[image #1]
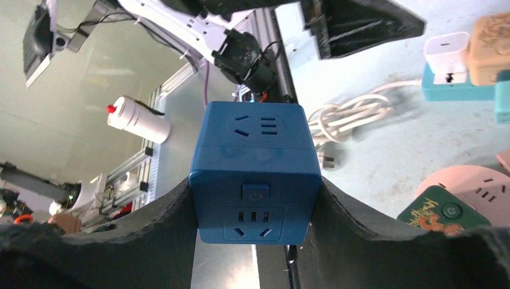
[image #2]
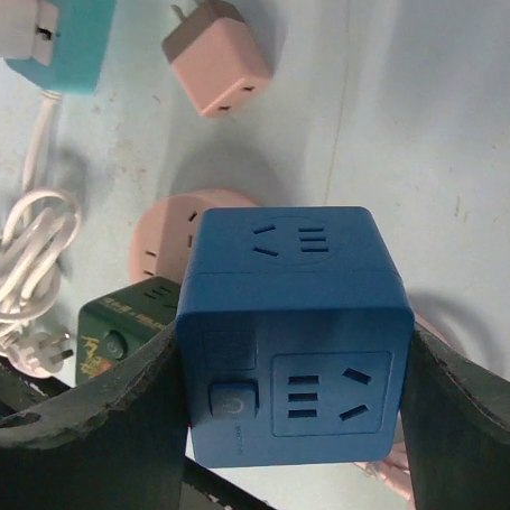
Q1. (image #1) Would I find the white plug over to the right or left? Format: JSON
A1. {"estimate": "right"}

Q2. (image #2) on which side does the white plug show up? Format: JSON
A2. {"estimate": "left"}

